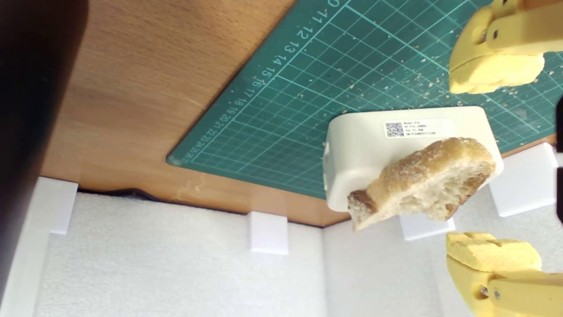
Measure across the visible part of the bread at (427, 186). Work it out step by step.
Physical span ≈ 13.6 cm
Opposite edges: (353, 224), (491, 155)
Span in the image = √((491 − 353)² + (224 − 155)²) = 154 px
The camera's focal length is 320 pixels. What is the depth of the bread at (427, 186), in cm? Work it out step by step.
Depth = focal length × physical span / span in the image = 320 × 13.6 / 154 = 28.3 cm
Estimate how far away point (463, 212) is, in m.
0.450
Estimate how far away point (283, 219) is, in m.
0.603
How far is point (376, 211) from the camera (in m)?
0.290
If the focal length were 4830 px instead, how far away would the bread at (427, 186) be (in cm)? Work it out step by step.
Depth = focal length × physical span / span in the image = 4830 × 13.6 / 154 = 426.5 cm
